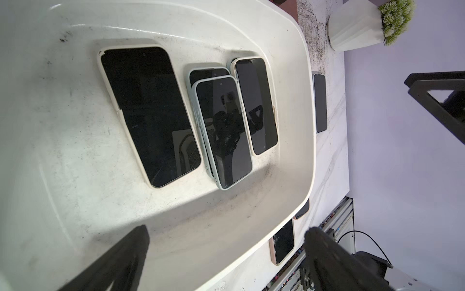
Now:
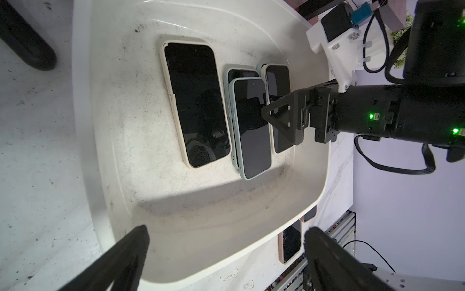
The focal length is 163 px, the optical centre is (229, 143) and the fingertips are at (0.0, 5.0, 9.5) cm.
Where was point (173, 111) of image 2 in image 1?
[124, 129]
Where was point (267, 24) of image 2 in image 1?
[229, 14]
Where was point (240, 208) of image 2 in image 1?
[219, 222]
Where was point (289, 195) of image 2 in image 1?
[274, 198]
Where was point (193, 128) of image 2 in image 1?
[151, 144]
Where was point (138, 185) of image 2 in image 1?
[90, 218]
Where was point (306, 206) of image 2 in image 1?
[295, 208]
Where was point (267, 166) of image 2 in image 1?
[247, 171]
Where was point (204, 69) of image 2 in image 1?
[158, 75]
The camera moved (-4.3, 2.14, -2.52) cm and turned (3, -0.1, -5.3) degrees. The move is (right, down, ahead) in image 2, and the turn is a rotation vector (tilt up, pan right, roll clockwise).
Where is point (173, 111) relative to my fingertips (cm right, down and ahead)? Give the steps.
Same point in image 1: (124, 129)
Lens distortion: small
Corrected for the turn = (124, 129) rotated by (-3, 0.1, 5.3) degrees = (126, 128)
Parallax in x = 126 - 173 = -47 px
Pixels from centre = 126 - 229 = -103 px
Depth = (focal length * move right - pixels from centre * move ahead) / parallax = (163 * (-4.3) - (-103) * (-2.52)) / (-47) = (-700.9 - 259.56) / (-47) = -960.46 / (-47) = 20.4 cm
Right of the camera ≈ -7.0 cm
Down from the camera ≈ -3.7 cm
Offset = (right, down, depth) - fingertips = (-7.0, -3.7, 20.4) - (0.0, 5.0, 9.5) = (-7.0, -8.7, 10.9) cm
Between the fingers? no
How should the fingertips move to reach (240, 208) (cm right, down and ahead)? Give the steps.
Same point in image 1: (219, 222)
Lens distortion: small
Corrected for the turn = (219, 222) rotated by (-3, 0.1, 5.3) degrees = (211, 231)
Parallax in x = 211 - 240 = -29 px
Pixels from centre = 211 - 229 = -18 px
Depth = (focal length * move right - pixels from centre * move ahead) / parallax = (163 * (-4.3) - (-18) * (-2.52)) / (-29) = (-700.9 - 45.36) / (-29) = -746.26 / (-29) = 25.7 cm
Right of the camera ≈ 1.9 cm
Down from the camera ≈ 9.6 cm
Offset = (right, down, depth) - fingertips = (1.9, 9.6, 25.7) - (0.0, 5.0, 9.5) = (1.9, 4.6, 16.2) cm
Between the fingers? no
